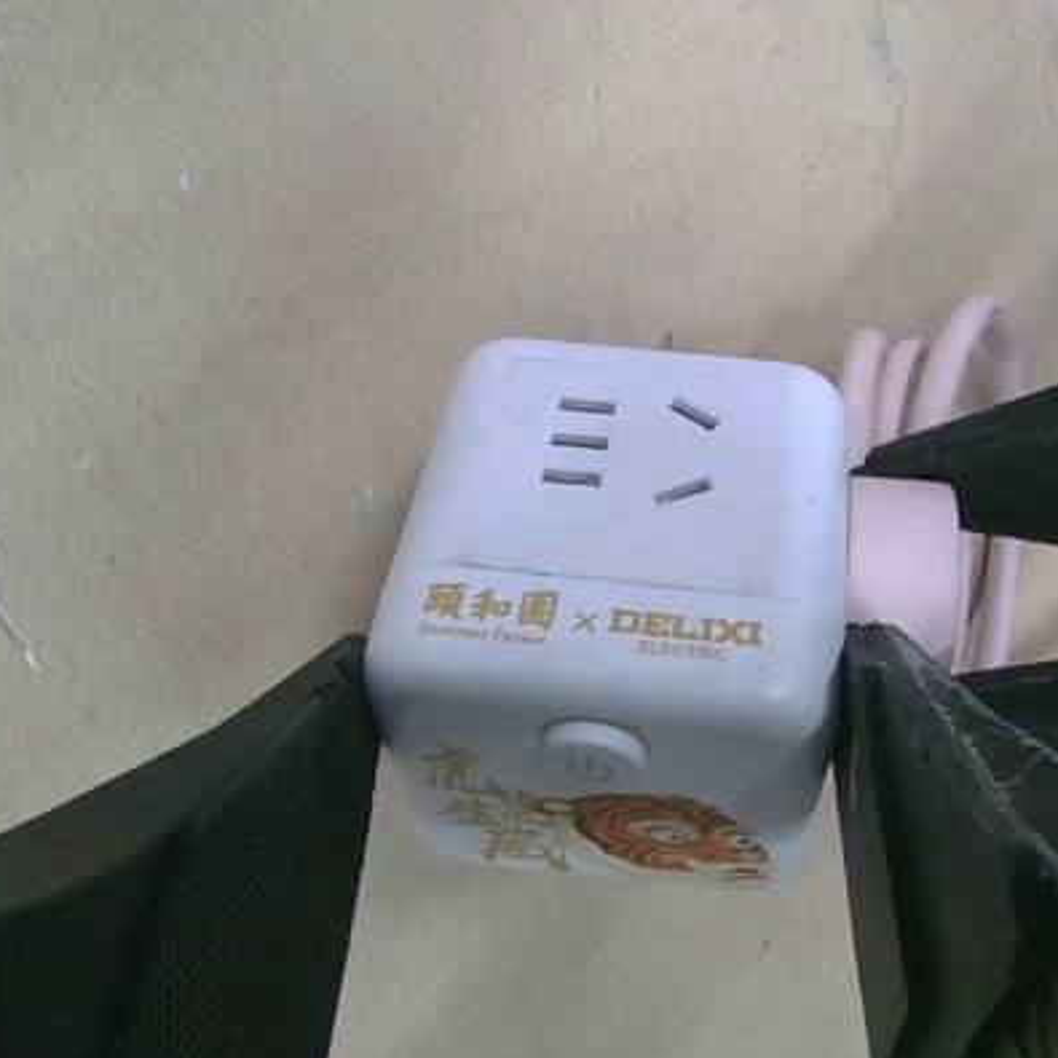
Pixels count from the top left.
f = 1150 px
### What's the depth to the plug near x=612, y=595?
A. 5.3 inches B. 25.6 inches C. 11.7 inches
A

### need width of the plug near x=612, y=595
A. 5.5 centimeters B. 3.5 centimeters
A

